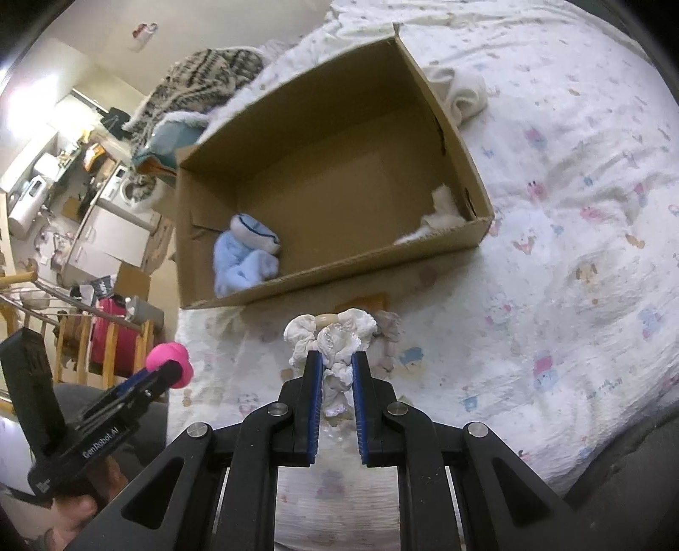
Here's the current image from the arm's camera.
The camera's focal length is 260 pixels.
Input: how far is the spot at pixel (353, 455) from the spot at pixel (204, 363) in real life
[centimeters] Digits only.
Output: 24.4
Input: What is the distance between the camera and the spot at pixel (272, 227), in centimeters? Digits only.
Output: 30.6
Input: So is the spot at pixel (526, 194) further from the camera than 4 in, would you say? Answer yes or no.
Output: Yes.
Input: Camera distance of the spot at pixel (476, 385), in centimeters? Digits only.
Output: 15.5
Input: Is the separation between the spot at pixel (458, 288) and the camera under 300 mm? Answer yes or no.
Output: Yes.
